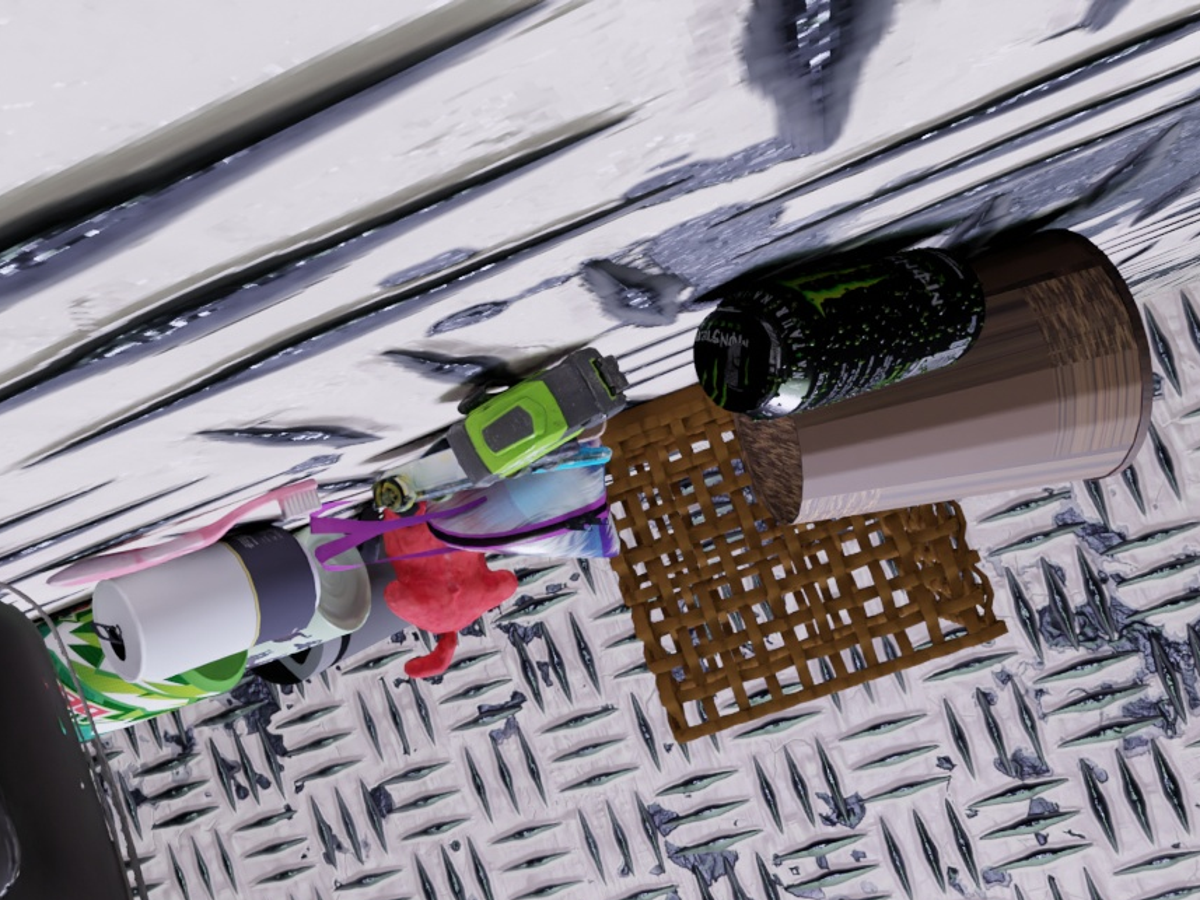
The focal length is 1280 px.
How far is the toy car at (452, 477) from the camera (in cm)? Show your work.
Edges: (374, 503), (576, 441)
Real size ≈ 10.1 cm
Size in the image = sqrt((576 - 374)^2 + (503 - 441)^2) = 211 px
Depth = focal length * real size / size in the image = 1280 * 10.1 / 211 = 61.3 cm
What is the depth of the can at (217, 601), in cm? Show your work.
Edges: (102, 641), (311, 566)
Real size ≈ 12.3 cm
Size in the image = sqrt((311 - 102)^2 + (641 - 566)^2) = 222 px
Depth = focal length * real size / size in the image = 1280 * 12.3 / 222 = 70.9 cm
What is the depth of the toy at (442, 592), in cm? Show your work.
Edges: (421, 523), (421, 679)
Real size ≈ 10.2 cm
Size in the image = 679 - 523 = 156 px
Depth = focal length * real size / size in the image = 1280 * 10.2 / 156 = 83.7 cm
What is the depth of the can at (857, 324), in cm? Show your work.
Edges: (695, 370), (979, 283)
Real size ≈ 12.1 cm
Size in the image = sqrt((979 - 695)^2 + (370 - 283)^2) = 297 px
Depth = focal length * real size / size in the image = 1280 * 12.1 / 297 = 52.1 cm
